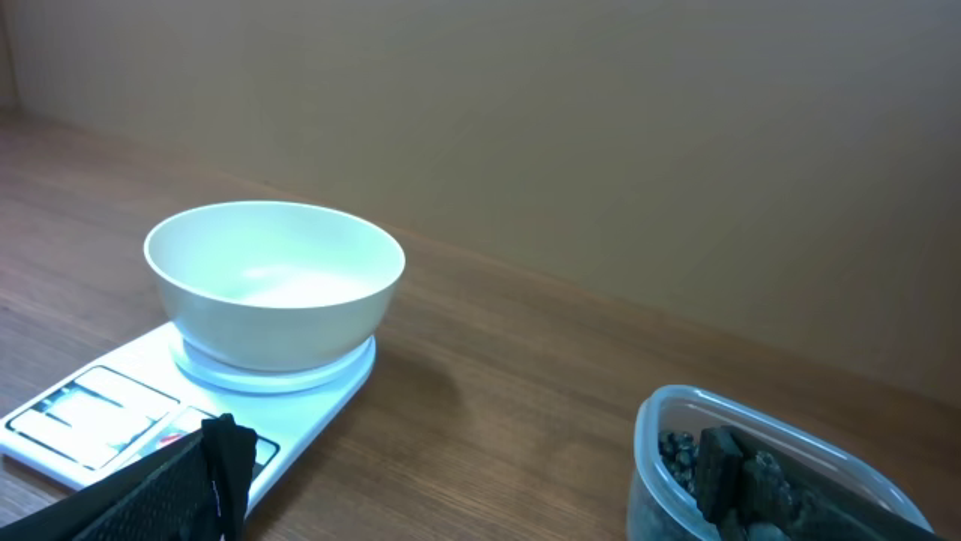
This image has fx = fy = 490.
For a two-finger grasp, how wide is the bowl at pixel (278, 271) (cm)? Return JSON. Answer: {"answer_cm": 13.4}
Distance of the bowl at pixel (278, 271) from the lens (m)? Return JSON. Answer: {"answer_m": 0.403}
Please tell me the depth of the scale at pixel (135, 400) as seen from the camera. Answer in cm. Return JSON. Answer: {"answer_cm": 29.4}
